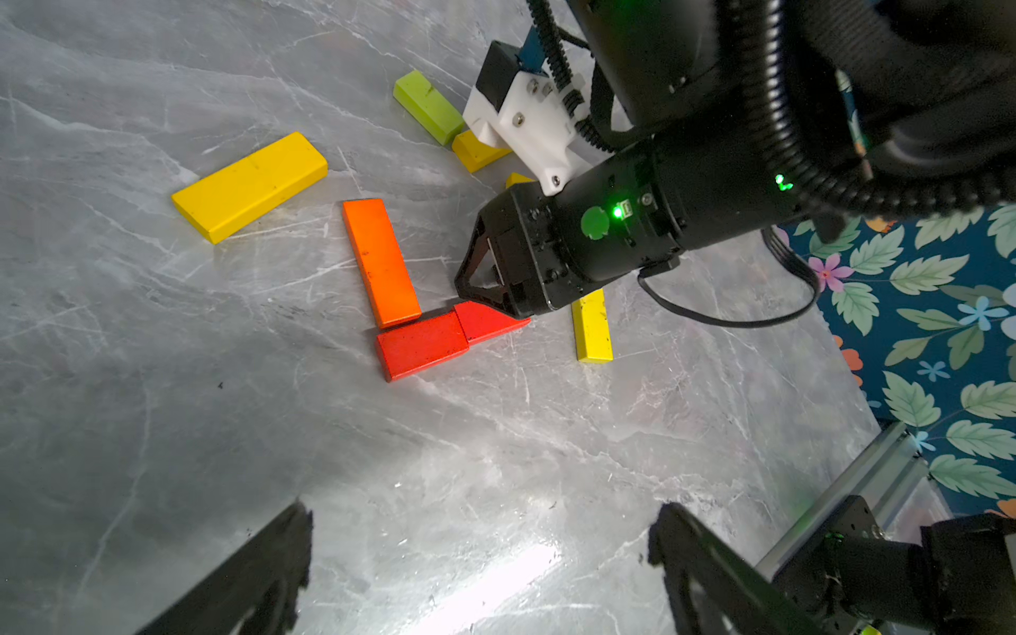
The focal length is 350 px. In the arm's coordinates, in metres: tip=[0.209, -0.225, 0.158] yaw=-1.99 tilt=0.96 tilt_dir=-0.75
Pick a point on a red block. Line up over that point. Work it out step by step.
Red block: pixel (414, 347)
Spot straight below the gripper: (389, 503)
Error right in the picture ~ 0.003 m
Error up in the picture ~ 0.089 m
Picture right, in the arm's axes = (cos(yaw), sin(yaw)) = (cos(-1.99), sin(-1.99)) = (-0.407, -0.913)
Picture up, in the arm's axes = (-sin(yaw), cos(yaw)) = (0.913, -0.407)
Move = error right * picture right + error up * picture up = 0.003 * (-0.407, -0.913) + 0.089 * (0.913, -0.407) = (0.080, -0.039) m
Goal = tip + move = (0.209, -0.225) + (0.080, -0.039) = (0.289, -0.264) m
Length of the move = sqrt(0.080**2 + (-0.039)**2) = 0.089 m
Lined up already (within 0.02 m)? 0.089 >= 0.02, so no
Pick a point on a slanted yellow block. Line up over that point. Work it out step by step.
Slanted yellow block: pixel (594, 349)
Spot straight below the gripper: (389, 503)
Error right in the picture ~ 0.159 m
Error up in the picture ~ 0.110 m
Picture right, in the arm's axes = (cos(yaw), sin(yaw)) = (cos(-1.99), sin(-1.99)) = (-0.407, -0.913)
Picture up, in the arm's axes = (-sin(yaw), cos(yaw)) = (0.913, -0.407)
Move = error right * picture right + error up * picture up = 0.159 * (-0.407, -0.913) + 0.110 * (0.913, -0.407) = (0.036, -0.190) m
Goal = tip + move = (0.209, -0.225) + (0.036, -0.190) = (0.245, -0.415) m
Length of the move = sqrt(0.036**2 + (-0.190)**2) = 0.193 m
Lined up already (within 0.02 m)? 0.193 >= 0.02, so no
